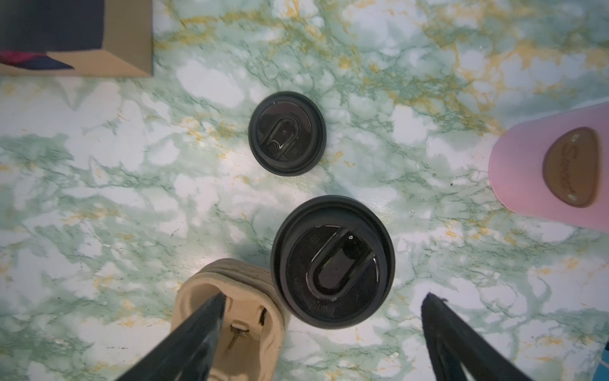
Q1. in this photo, which way does the pink cup at <514, 165> have to slide to end up at the cardboard cup carrier at <243, 280>: right or left?
A1. left

Q2. I need the pink cup at <514, 165> at the round black plastic lid at <332, 260>. Do I move it left or right in the picture?
A2. left

Q3. Destination is the round black plastic lid at <332, 260>. Moving the pink cup at <514, 165> there: closer to the camera or farther from the camera?
A3. closer

Q4. Compared to the round black plastic lid at <332, 260>, is the pink cup at <514, 165> down or up on screen?
A4. up

